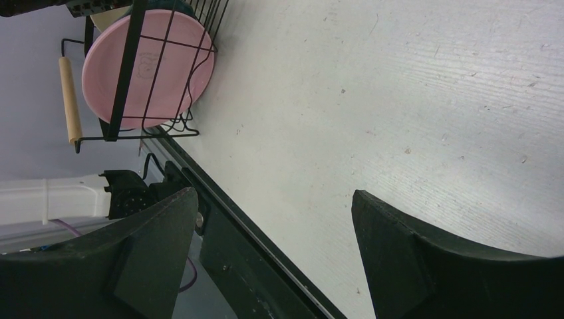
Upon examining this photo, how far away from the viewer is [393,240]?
96 mm

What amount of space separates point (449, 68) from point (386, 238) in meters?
0.191

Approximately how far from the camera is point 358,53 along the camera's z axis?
0.290 m

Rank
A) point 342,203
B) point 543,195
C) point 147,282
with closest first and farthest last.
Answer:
point 147,282 < point 543,195 < point 342,203

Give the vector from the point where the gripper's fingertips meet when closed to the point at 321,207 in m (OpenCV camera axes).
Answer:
(0.051, 0.038, 0.186)

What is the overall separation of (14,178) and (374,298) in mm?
828

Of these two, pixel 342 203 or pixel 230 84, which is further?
pixel 230 84

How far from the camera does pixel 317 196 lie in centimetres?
33.9

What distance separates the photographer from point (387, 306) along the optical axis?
0.334ft

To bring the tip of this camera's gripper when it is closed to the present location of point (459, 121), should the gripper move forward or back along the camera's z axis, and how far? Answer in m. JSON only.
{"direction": "forward", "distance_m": 0.077}

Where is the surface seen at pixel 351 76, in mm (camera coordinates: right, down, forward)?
(74, -85, 298)

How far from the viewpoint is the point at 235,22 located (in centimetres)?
44.7

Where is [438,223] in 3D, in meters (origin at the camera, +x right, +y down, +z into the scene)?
(0.134, 0.054, 0.242)

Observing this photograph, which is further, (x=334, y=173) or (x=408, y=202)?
(x=334, y=173)

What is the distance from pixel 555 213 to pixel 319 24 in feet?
0.890

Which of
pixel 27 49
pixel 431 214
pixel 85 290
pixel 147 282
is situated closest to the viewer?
pixel 85 290

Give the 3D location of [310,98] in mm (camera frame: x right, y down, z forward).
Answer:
(36, -72, 340)

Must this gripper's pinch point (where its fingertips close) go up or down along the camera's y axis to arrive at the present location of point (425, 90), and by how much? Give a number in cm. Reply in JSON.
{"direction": "up", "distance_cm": 7.7}

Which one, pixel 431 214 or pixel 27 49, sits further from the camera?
pixel 27 49

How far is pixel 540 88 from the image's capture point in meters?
0.190

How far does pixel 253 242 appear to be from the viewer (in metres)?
0.437

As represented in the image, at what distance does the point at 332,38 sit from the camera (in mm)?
314

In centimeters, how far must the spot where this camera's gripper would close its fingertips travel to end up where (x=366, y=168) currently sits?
16.8

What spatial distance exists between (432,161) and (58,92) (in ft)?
2.410

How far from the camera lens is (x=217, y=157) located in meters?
0.504

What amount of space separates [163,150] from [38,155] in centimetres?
27.9

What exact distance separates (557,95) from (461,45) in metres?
0.072
